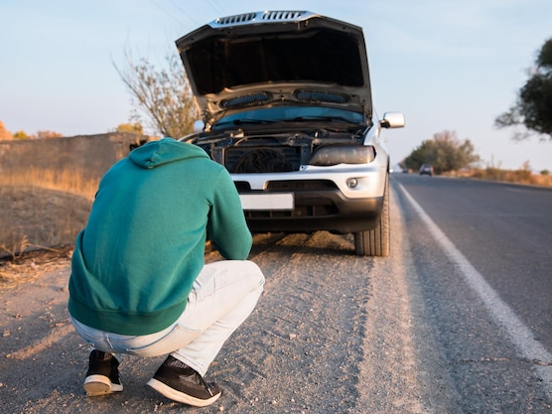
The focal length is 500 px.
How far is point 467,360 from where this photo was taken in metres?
2.63

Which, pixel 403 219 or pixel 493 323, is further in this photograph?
pixel 403 219

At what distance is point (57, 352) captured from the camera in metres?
2.77

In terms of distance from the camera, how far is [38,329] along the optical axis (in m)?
3.20

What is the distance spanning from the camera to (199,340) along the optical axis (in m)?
2.10

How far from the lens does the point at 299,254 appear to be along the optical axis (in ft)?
17.8

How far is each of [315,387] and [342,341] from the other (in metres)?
0.61

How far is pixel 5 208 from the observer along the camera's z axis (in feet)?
25.6

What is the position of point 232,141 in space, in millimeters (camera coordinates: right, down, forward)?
(-436, -662, 5029)

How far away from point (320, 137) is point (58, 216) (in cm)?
485

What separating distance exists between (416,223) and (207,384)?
6.96m

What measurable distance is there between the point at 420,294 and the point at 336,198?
1.17 metres

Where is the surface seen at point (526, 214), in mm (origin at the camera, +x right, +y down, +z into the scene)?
(4960, 157, 9956)

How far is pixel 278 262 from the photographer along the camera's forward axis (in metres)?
5.04

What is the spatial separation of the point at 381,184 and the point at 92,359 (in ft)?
10.7

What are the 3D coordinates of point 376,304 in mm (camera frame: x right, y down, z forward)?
(723, 698, 3592)

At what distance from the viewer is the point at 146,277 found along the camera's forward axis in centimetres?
180

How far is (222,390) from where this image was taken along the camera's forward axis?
2276mm

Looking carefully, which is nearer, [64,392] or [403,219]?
[64,392]

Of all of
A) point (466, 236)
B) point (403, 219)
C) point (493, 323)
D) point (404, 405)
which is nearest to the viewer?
point (404, 405)

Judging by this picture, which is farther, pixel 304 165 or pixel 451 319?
pixel 304 165

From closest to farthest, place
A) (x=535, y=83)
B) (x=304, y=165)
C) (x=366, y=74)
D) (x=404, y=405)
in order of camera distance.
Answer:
1. (x=404, y=405)
2. (x=304, y=165)
3. (x=366, y=74)
4. (x=535, y=83)

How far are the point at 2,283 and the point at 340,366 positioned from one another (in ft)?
10.5
